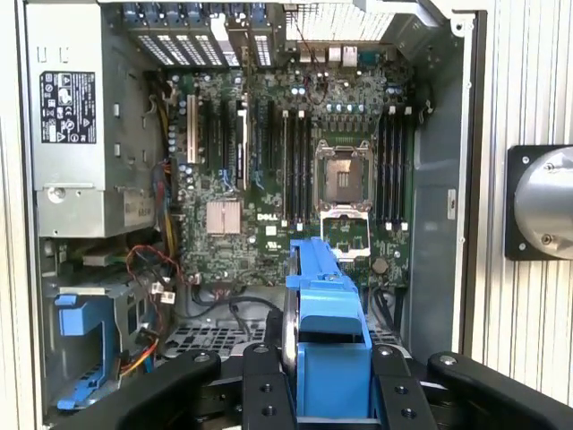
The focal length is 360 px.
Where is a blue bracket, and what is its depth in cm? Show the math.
Location: (333, 366)
Edges: (299, 331), (366, 325)
Size in pixels = √((366 - 299)² + (331 - 325)²) = 67 px
Actual size ≈ 2.0 cm
Distance = focal length × actual size / size in pixels = 360 × 2.0 / 67 = 10.7 cm
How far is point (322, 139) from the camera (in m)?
0.465
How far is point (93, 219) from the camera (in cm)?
33.0
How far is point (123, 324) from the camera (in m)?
0.362
